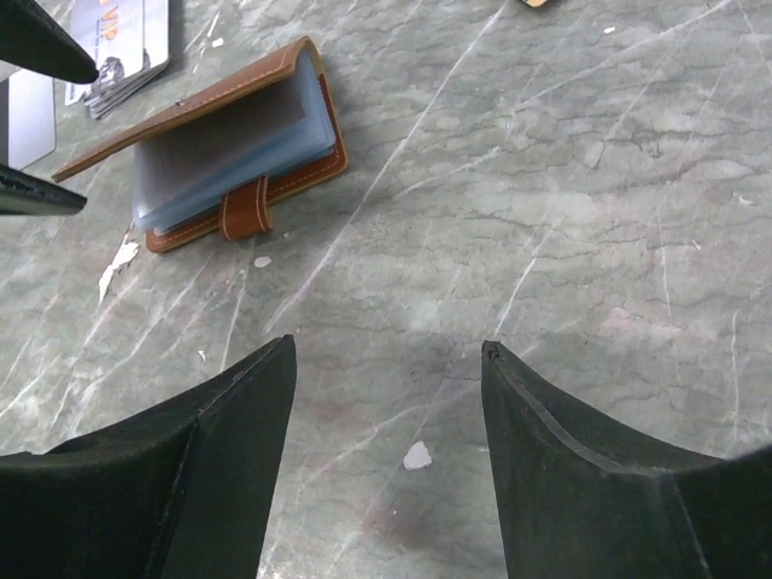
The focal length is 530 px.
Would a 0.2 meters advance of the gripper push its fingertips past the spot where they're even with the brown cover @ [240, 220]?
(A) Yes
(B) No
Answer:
A
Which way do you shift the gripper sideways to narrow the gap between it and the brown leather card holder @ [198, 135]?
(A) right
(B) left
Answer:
B
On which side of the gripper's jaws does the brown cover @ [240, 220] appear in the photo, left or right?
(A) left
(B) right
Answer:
A
